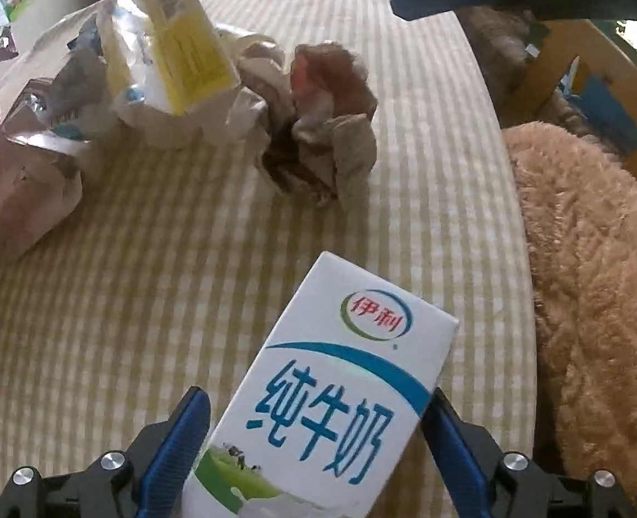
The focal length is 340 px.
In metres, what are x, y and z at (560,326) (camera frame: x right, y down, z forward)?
(0.123, 0.030, 0.139)

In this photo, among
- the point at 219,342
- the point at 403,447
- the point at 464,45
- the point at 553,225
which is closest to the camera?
the point at 403,447

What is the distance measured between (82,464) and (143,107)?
0.16m

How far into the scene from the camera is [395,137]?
184mm

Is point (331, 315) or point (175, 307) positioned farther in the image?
point (175, 307)

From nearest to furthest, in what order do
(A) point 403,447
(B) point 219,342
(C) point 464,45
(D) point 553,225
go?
(A) point 403,447, (B) point 219,342, (D) point 553,225, (C) point 464,45

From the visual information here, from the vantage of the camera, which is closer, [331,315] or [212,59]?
[331,315]

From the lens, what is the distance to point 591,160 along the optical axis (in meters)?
0.16

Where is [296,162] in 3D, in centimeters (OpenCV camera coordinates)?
(-0.9, -3.9, 13.4)

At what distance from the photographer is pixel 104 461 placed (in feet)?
0.20

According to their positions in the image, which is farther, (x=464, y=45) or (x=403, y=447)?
(x=464, y=45)

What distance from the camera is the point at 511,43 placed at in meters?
0.34

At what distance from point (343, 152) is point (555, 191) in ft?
0.45

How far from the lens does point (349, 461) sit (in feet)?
0.26

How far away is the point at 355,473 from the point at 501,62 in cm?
48.7

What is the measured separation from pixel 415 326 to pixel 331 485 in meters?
0.05

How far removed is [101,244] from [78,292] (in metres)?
0.03

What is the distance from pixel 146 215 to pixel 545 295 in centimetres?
21.0

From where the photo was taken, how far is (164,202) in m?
0.16

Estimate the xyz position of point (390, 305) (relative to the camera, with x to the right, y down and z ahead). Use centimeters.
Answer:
(2.2, 1.4, 10.0)

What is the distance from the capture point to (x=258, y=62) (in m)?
0.13

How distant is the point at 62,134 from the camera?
138mm

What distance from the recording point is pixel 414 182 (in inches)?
6.70
